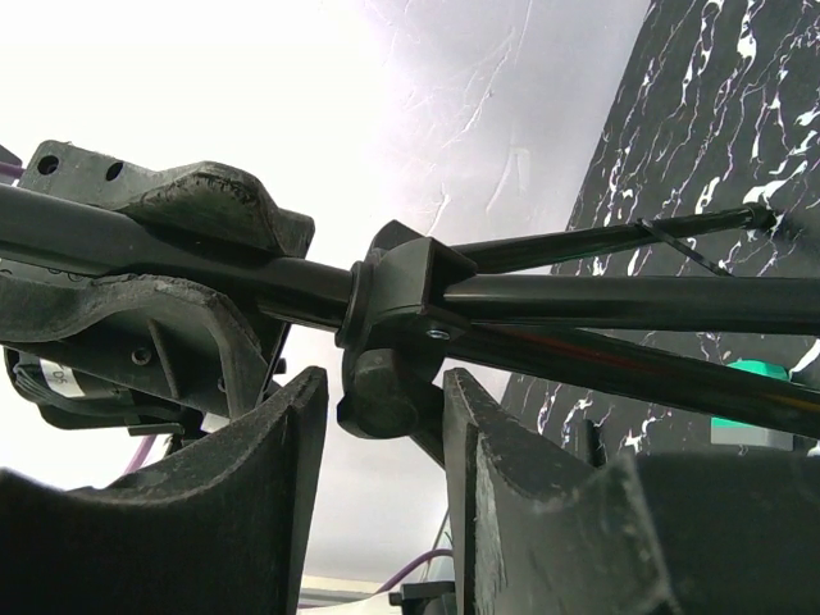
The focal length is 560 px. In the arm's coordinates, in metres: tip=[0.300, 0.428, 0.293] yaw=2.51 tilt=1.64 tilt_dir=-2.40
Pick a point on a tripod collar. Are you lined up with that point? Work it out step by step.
Tripod collar: pixel (399, 290)
Spot straight below the gripper: (381, 378)
Offset right in the image: about 0.025 m
Offset up in the image: about 0.007 m
Image right, in the arm's axes = (cos(yaw), sin(yaw)) = (cos(2.51), sin(2.51)) = (-0.807, 0.590)
Image up, in the arm's axes = (-sin(yaw), cos(yaw)) = (-0.590, -0.807)
Move = offset right * image right + offset up * image up = 0.025 * (-0.807, 0.590) + 0.007 * (-0.590, -0.807) = (-0.024, 0.009) m
Target = tip + move = (0.300, 0.428) + (-0.024, 0.009) = (0.276, 0.437) m
Length of the move = sqrt((-0.024)^2 + 0.009^2) = 0.026 m
Lined up (within 0.02 m)? 0.026 >= 0.02, so no
